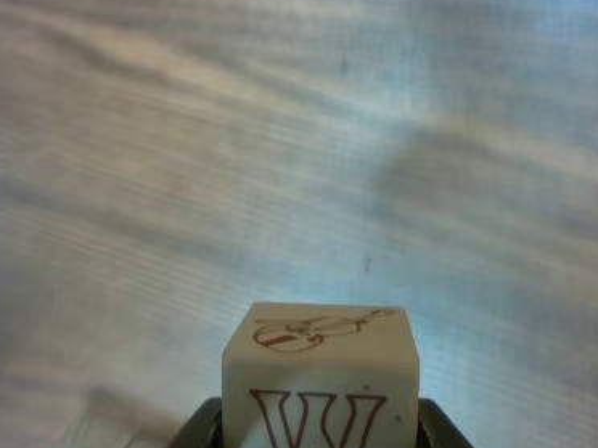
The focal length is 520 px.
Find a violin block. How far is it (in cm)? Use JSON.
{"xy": [319, 365], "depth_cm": 8.1}
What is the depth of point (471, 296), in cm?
18.5
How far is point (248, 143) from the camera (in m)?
0.19
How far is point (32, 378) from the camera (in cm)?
26.0
